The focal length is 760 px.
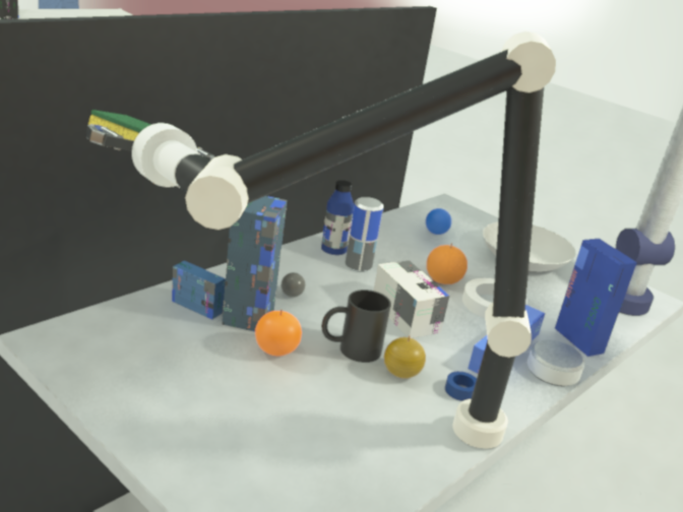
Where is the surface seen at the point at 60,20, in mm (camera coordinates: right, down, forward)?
(-412, -345, 1112)

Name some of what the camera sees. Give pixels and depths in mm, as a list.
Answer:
- box (253, 263): 1145 mm
- ball (438, 221): 1588 mm
- can (555, 363): 1177 mm

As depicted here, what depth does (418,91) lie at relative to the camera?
0.772 meters

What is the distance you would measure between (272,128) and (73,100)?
0.440 m

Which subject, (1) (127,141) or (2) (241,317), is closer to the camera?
(1) (127,141)

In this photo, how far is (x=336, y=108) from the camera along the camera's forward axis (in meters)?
1.634

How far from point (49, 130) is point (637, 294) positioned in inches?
42.13

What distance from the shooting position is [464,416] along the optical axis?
102.8cm

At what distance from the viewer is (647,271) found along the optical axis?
139.9cm

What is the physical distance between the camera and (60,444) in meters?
1.457

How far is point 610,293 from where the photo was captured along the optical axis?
1214 millimetres

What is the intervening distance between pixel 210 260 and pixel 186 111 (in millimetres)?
334

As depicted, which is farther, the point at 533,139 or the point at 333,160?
the point at 533,139

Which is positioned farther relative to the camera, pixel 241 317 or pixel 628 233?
pixel 628 233

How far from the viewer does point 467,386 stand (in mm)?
1147

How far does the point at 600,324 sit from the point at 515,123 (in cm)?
53.3

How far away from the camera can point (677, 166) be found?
1299mm

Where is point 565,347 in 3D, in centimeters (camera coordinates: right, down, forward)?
(36.1, 14.8, 122.1)
